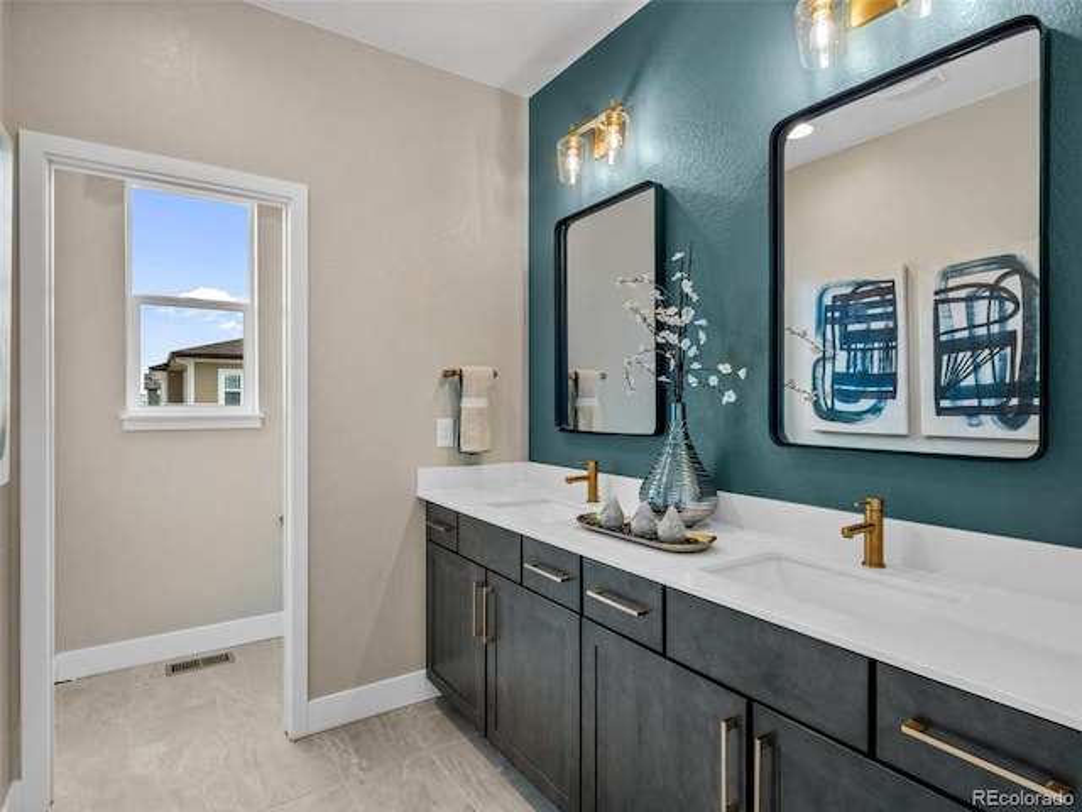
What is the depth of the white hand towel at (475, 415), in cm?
270.5
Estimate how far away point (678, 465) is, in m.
1.906
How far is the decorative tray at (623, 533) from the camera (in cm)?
169.3
